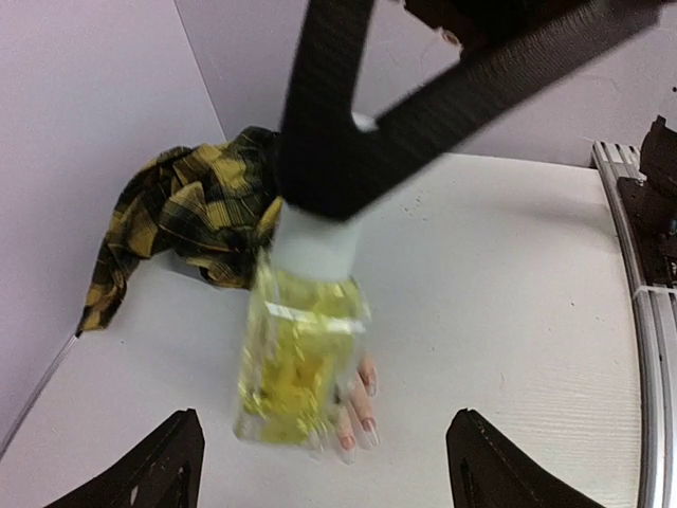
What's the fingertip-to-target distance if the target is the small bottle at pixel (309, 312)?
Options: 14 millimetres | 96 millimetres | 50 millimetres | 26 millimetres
50 millimetres

